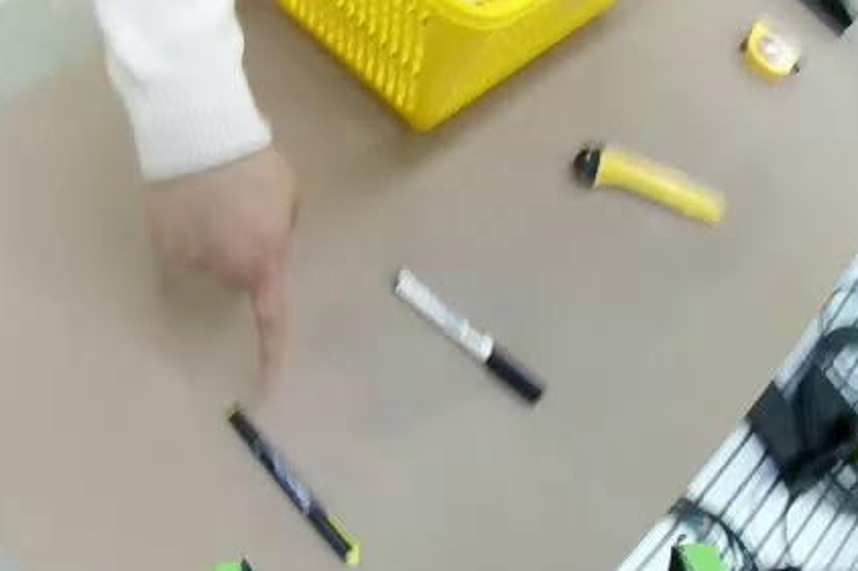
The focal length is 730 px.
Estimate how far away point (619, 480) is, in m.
0.536
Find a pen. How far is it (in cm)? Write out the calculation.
Pixel: (336, 537)
Endpoints: (226, 411), (359, 562)
Span in pixels = sqrt((359 - 226)^2 + (562 - 411)^2) = 201 px
Actual span: about 13.4 cm
Distance from the camera = focal length * actual span / span in pixels = 730 * 13.4 / 201 = 48.7 cm
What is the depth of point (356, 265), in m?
0.530
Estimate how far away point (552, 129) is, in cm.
60.7
